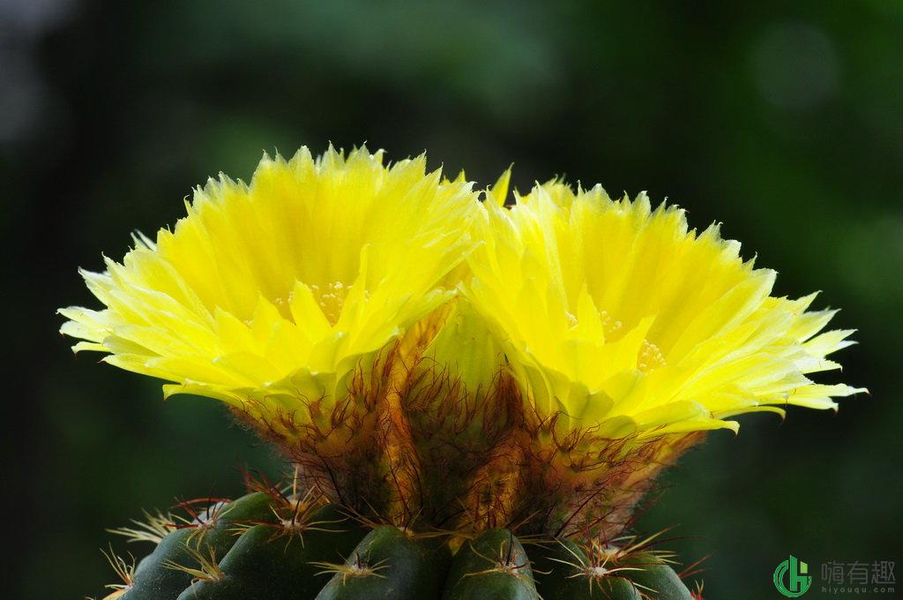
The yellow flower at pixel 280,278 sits 209 mm from the camera.
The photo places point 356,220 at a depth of 205 mm.
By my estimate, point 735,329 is 191 mm from the camera.
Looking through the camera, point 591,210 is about 204 mm away.
